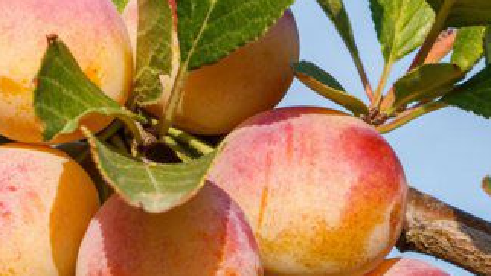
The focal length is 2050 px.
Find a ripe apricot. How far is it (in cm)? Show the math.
Pixel: (314, 194)
Edges: (243, 122), (381, 259)
Apparent size = sqrt((381 - 243)^2 + (259 - 122)^2) = 194 px
Physical size: about 3.8 cm
Depth = focal length * physical size / apparent size = 2050 * 3.8 / 194 = 40.2 cm
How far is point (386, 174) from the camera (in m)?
0.397
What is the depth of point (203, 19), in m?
0.392
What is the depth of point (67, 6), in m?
0.393
